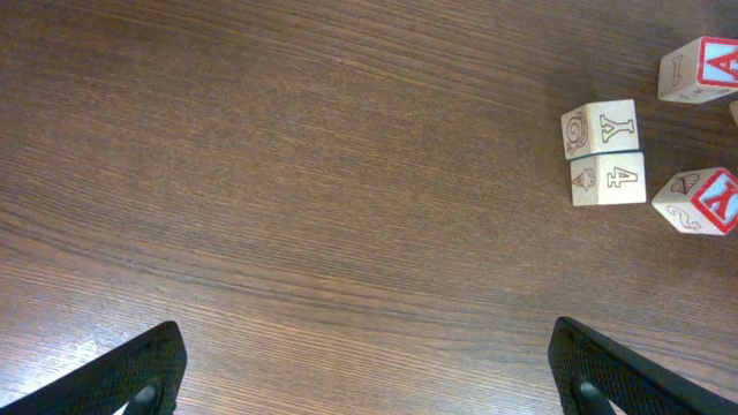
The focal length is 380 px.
left or right of the gripper, the red-bordered block at (718, 50)?
=> Right
What vertical jog, in the tool frame, puts the fingertips in line with the red-bordered block at (718, 50)?
=> Up: 2.3 inches
How far forward must the end effector still travel before its fingertips come level with the red-bordered block at (718, 50)?
=> 6.8 inches
